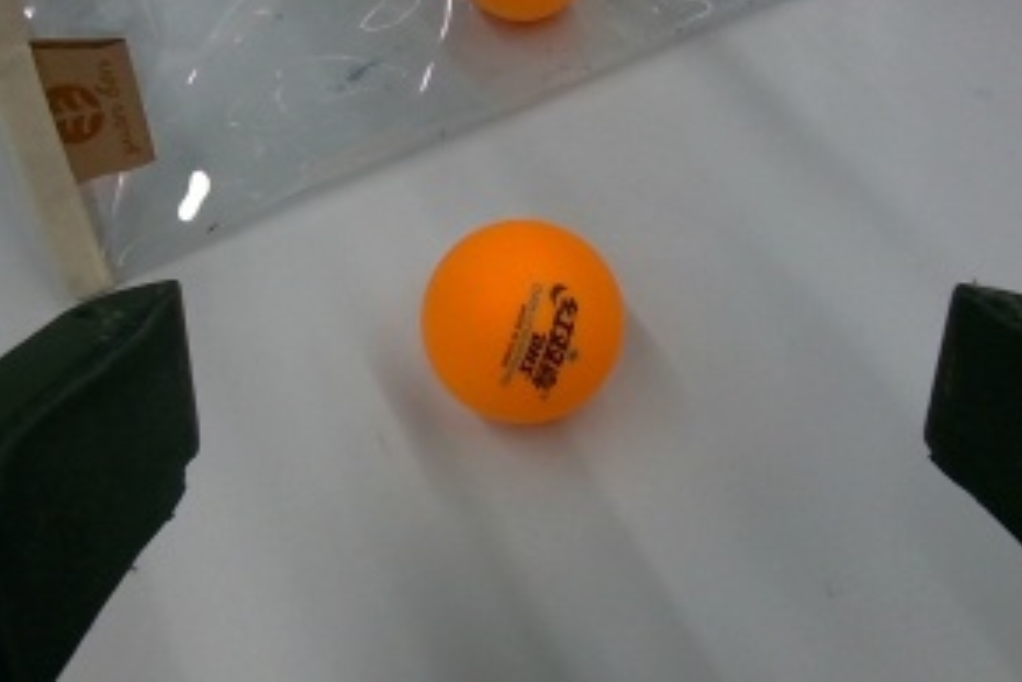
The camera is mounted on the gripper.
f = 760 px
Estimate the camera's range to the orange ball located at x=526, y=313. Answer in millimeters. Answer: 133 millimeters
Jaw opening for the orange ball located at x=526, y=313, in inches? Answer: 1.5 inches
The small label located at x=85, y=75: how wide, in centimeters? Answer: 1.7 centimeters
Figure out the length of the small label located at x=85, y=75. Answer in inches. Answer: 1.2 inches
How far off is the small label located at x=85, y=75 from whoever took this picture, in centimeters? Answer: 15.4 centimeters
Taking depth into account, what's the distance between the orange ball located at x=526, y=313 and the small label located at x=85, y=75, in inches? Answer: 4.1 inches
